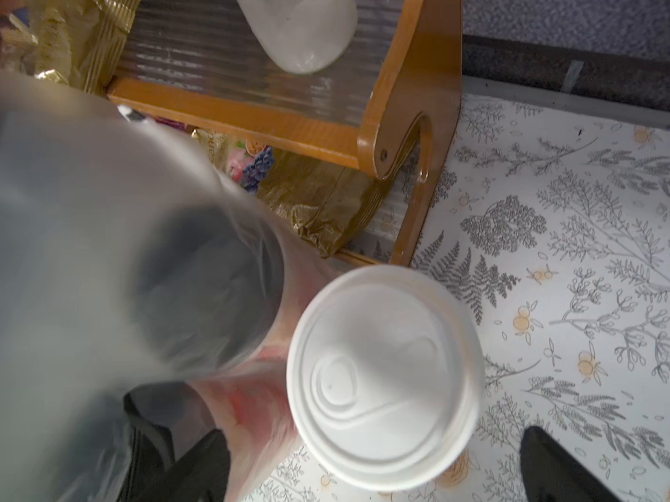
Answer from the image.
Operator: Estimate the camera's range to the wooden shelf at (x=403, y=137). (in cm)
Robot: 20.7 cm
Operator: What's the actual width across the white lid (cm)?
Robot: 8.6 cm
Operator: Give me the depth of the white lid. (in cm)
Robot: 13.1 cm
